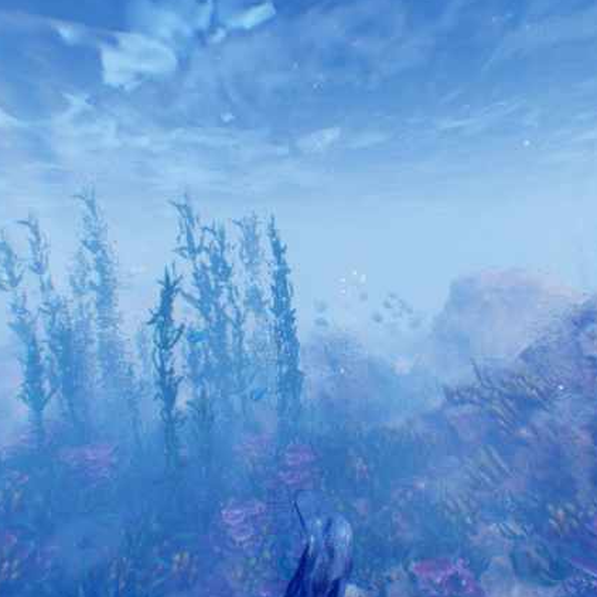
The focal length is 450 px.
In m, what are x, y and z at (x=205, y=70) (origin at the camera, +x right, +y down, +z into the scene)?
(-3.02, -7.46, 15.01)

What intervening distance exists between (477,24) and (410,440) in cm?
1204

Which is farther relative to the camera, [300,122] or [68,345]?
[300,122]

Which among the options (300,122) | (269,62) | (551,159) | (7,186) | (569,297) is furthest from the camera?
(551,159)

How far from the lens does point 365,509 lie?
34.5 feet

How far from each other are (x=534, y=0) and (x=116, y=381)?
1768cm

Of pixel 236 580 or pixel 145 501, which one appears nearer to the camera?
pixel 236 580

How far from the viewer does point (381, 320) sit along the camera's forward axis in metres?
21.2

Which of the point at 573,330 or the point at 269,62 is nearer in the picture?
the point at 573,330

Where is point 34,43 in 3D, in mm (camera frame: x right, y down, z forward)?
(-7325, -7086, 12792)

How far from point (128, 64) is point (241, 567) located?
1445cm

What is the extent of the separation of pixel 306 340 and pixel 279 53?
28.5m

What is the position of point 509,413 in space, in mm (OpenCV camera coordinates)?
(4771, 2606, 10110)

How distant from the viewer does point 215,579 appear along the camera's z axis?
9281mm

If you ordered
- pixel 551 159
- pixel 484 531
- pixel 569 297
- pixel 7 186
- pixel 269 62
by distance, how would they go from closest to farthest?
pixel 484 531 → pixel 269 62 → pixel 569 297 → pixel 7 186 → pixel 551 159

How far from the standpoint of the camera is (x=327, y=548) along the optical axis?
556cm

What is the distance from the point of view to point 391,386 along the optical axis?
73.0 ft

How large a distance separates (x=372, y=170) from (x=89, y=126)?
17.9m

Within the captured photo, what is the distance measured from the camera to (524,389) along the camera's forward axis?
9.84m

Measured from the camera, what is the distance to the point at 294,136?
2241 cm

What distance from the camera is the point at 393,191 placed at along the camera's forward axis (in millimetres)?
38904

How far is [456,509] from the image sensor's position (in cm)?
949

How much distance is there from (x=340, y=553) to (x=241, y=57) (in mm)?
14026
